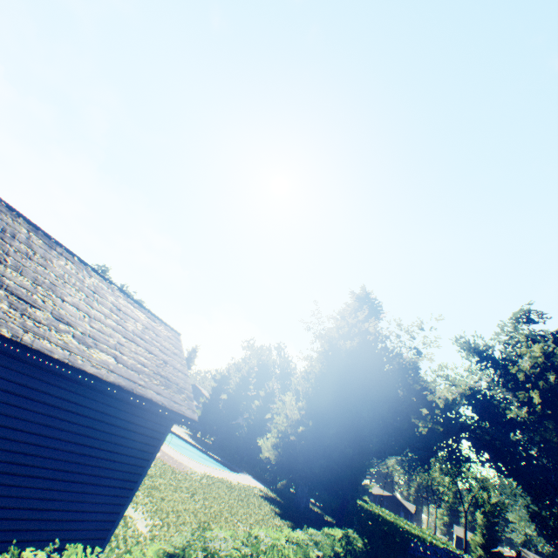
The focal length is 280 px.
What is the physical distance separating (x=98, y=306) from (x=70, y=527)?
477cm

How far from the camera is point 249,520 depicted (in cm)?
1530

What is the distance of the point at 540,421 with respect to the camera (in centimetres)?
3459

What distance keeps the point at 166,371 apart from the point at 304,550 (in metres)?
6.69

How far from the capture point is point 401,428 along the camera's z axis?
47688 mm

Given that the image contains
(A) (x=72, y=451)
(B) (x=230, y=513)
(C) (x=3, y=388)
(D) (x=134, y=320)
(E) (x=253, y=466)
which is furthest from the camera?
(E) (x=253, y=466)

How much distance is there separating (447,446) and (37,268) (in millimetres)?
55695

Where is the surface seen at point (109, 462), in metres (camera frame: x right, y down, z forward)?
(-3.93, 4.25, 6.46)

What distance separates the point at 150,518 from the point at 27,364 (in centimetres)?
842

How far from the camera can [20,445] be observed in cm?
509

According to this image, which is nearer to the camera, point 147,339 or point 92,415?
point 92,415

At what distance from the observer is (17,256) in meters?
5.87

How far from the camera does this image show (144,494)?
11.7 meters

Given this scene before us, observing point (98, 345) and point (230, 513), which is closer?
point (98, 345)

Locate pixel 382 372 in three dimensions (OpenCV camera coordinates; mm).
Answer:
(10033, 9102, 27094)

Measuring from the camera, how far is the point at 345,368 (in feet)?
97.3

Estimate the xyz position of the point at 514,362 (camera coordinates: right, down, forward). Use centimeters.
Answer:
(3310, 1169, 3916)

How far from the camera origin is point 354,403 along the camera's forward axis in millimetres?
30531

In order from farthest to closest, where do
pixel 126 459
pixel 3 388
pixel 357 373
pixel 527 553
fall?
pixel 527 553
pixel 357 373
pixel 126 459
pixel 3 388

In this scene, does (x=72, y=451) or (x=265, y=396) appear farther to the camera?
(x=265, y=396)

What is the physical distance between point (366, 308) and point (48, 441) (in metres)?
34.7

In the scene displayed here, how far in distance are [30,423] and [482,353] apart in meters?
49.1

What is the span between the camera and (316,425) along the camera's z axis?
1099 inches
